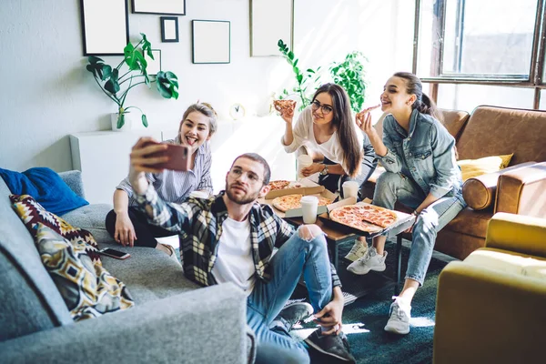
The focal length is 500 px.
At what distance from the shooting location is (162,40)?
3850mm

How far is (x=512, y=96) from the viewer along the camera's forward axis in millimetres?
4129

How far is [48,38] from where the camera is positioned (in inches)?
134

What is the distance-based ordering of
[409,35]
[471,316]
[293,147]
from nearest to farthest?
[471,316]
[293,147]
[409,35]

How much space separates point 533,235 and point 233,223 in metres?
1.28

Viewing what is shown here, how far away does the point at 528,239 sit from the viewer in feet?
6.97

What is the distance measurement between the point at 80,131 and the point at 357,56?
2696mm

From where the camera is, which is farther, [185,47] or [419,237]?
[185,47]

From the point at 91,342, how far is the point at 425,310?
1795 millimetres

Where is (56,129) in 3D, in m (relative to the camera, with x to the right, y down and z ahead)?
(-1.54, -0.37, 3.55)

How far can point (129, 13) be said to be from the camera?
3.66 metres

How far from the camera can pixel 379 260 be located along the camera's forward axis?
2848mm

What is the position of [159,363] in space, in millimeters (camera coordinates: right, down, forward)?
(-294, 471, 1290)

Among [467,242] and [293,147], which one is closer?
[467,242]

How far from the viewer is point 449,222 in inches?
109

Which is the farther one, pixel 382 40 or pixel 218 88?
pixel 382 40

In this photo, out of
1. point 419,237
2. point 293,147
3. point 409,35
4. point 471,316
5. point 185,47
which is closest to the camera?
point 471,316

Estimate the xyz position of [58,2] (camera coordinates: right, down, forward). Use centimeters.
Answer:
(-146, -122, 338)

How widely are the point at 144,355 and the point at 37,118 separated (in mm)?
2716

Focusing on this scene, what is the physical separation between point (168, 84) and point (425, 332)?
2.60 meters

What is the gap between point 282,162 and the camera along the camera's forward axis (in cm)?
465

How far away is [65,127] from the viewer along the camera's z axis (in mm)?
3580

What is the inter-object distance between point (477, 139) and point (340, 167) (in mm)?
1072
